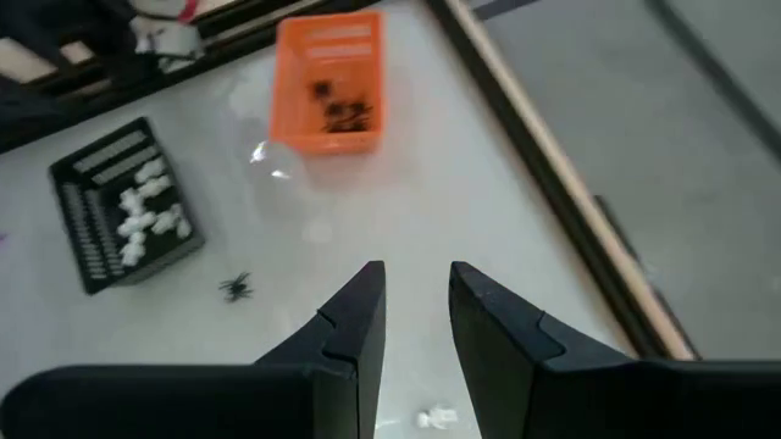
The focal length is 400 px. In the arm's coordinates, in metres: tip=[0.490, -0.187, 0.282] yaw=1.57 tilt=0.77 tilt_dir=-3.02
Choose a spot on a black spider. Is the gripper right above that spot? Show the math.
Black spider: pixel (234, 287)
Spot straight below the gripper: (436, 358)
Gap right in the picture ≈ -0.199 m
Gap up in the picture ≈ 0.069 m
Picture right, in the arm's axes = (cos(yaw), sin(yaw)) = (cos(1.57), sin(1.57)) = (0.001, 1.000)
Picture up, in the arm's axes = (-sin(yaw), cos(yaw)) = (-1.000, 0.001)
Move = gap right × picture right + gap up × picture up = -0.199 × (0.001, 1.000) + 0.069 × (-1.000, 0.001) = (-0.069, -0.199) m
Target = tip + move = (0.490, -0.187) + (-0.069, -0.199) = (0.421, -0.386) m
Length of the move = √((-0.069)² + (-0.199)²) = 0.211 m
Lined up (within 0.02 m)? 0.211 ≥ 0.02, so no
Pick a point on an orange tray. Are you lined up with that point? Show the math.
Orange tray: pixel (326, 107)
Spot straight below the gripper: (436, 358)
Gap right in the picture ≈ -0.111 m
Gap up in the picture ≈ 0.270 m
Picture right, in the arm's axes = (cos(yaw), sin(yaw)) = (cos(1.57), sin(1.57)) = (0.001, 1.000)
Picture up, in the arm's axes = (-sin(yaw), cos(yaw)) = (-1.000, 0.001)
Move = gap right × picture right + gap up × picture up = -0.111 × (0.001, 1.000) + 0.270 × (-1.000, 0.001) = (-0.270, -0.111) m
Target = tip + move = (0.490, -0.187) + (-0.270, -0.111) = (0.220, -0.298) m
Length of the move = √((-0.270)² + (-0.111)²) = 0.292 m
Lined up (within 0.02 m)? 0.292 ≥ 0.02, so no
